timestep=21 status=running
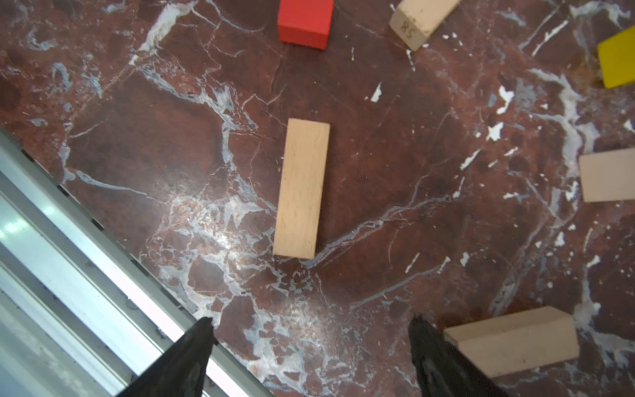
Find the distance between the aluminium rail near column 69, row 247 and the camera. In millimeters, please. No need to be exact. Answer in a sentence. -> Its depth is about 141 millimetres.
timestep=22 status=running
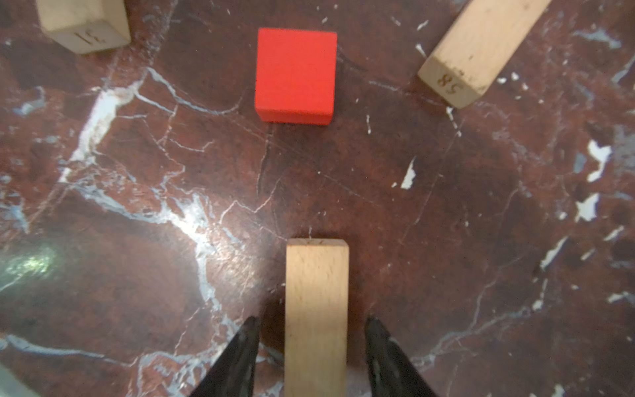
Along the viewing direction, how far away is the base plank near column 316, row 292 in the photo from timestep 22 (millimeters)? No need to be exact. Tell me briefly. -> 89 millimetres or so.
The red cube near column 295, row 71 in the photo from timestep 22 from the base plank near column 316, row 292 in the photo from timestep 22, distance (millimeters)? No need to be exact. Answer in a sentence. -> They're about 81 millimetres apart.
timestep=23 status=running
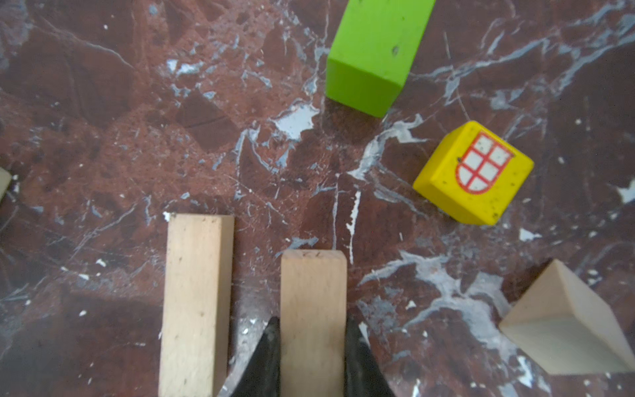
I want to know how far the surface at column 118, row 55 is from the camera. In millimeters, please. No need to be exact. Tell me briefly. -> About 118 millimetres.
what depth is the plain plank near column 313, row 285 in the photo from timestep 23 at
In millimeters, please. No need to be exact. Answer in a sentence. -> I'd estimate 83 millimetres.
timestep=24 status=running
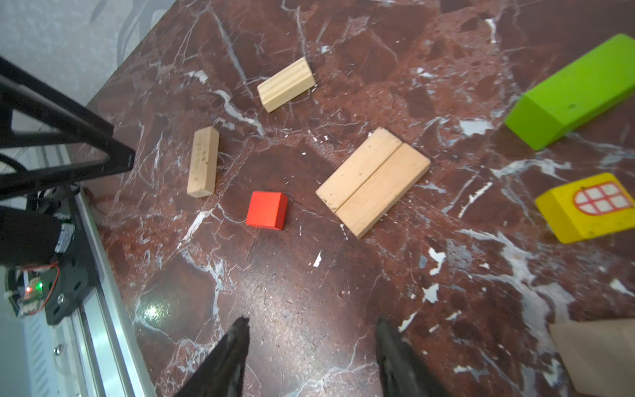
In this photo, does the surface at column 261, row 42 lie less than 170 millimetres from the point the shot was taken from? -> No.
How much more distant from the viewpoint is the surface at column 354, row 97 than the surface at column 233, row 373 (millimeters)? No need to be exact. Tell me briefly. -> About 146 millimetres.
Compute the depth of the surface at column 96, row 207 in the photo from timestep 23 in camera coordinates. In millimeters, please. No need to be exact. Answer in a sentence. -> It's about 116 millimetres away.
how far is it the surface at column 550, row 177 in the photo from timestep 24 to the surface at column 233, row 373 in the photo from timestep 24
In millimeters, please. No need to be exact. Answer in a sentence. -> It's about 214 millimetres.
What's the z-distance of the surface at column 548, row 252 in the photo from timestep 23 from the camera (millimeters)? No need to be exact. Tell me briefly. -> Maybe 103 millimetres.
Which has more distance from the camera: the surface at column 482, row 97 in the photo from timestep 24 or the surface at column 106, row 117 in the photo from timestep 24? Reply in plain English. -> The surface at column 106, row 117 in the photo from timestep 24.
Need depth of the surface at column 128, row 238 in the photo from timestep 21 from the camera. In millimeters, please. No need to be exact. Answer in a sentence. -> The depth is 143 millimetres.
